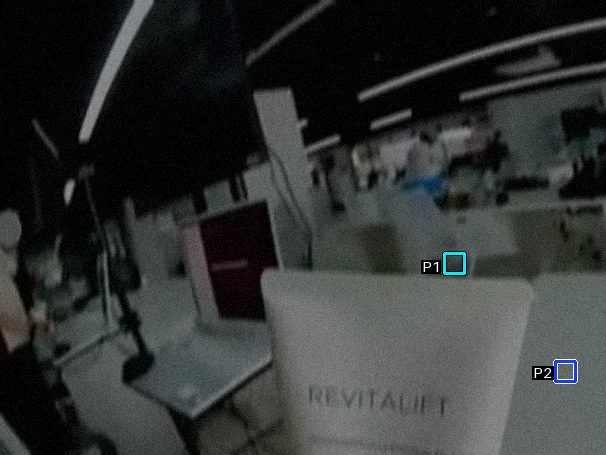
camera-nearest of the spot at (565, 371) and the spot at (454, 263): the spot at (565, 371)
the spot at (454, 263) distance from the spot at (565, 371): 144.0 centimetres
